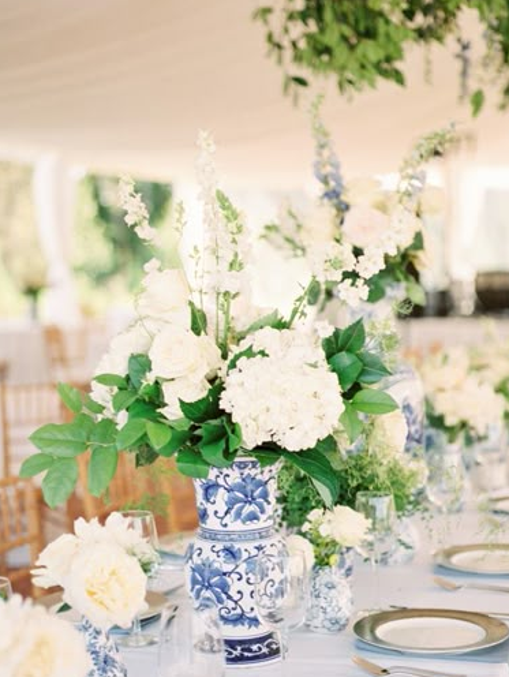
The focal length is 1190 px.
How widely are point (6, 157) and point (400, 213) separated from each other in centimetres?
938

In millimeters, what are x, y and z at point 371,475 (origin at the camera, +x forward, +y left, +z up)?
(2173, -214, -250)

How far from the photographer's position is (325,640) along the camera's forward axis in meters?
1.98

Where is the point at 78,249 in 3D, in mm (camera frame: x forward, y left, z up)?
(18658, 2753, 1398)

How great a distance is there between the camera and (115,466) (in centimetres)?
192

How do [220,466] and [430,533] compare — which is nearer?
[220,466]

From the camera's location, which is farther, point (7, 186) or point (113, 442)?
point (7, 186)

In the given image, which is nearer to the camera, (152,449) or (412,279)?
(152,449)

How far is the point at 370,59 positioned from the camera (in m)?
3.07

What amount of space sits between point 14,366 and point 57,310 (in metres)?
1.53

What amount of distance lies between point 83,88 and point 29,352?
3694 millimetres

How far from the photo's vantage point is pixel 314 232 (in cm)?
273

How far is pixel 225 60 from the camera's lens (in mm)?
6634

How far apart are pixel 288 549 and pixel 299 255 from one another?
46.4 inches

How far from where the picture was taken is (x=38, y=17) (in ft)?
16.9

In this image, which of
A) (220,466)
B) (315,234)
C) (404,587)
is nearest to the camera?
(220,466)

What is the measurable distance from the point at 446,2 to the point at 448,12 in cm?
13

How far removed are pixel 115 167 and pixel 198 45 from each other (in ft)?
20.6

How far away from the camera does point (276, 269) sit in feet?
50.8

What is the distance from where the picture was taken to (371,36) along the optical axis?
3.10 m

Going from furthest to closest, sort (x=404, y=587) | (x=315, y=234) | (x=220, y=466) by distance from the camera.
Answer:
(x=315, y=234), (x=404, y=587), (x=220, y=466)

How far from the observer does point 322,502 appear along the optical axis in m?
2.09

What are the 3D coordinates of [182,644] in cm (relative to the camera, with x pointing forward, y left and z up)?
(143, 9, -37)
